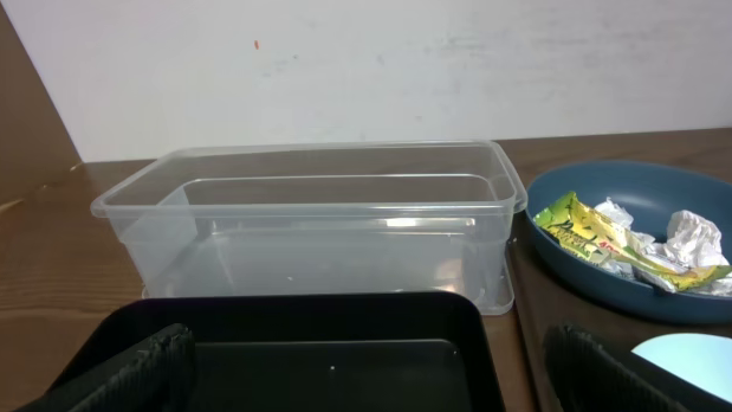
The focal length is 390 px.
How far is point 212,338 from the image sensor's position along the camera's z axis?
0.301 m

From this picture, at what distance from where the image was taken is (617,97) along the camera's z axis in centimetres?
55.8

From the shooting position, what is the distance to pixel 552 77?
551 mm

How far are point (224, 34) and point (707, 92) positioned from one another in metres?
0.704

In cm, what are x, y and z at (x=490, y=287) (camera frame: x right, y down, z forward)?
(9.3, 6.1, 28.7)

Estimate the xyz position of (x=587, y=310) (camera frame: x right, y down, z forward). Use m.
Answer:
(0.173, 0.082, 0.298)

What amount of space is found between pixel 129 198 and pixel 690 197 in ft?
1.672

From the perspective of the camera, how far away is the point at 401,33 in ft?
1.757

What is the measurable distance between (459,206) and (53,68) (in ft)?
2.250

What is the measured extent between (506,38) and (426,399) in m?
0.480

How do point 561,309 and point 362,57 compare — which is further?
point 362,57

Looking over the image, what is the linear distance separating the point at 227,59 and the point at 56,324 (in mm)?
404

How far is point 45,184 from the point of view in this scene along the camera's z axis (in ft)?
1.998

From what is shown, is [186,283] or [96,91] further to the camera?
[96,91]

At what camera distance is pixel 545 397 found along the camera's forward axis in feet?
0.793

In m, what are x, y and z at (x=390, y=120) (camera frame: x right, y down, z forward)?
(0.039, -0.134, 0.601)

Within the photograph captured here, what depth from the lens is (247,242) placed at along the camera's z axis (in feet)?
0.932

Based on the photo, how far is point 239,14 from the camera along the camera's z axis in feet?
1.770

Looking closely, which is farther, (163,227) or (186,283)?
(186,283)

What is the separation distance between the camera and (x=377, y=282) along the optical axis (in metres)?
0.289

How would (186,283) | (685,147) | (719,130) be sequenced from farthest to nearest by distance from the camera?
(719,130) → (685,147) → (186,283)

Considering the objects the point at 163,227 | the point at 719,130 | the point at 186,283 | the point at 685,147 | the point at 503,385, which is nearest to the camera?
the point at 503,385

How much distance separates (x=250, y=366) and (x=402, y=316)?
0.386 ft
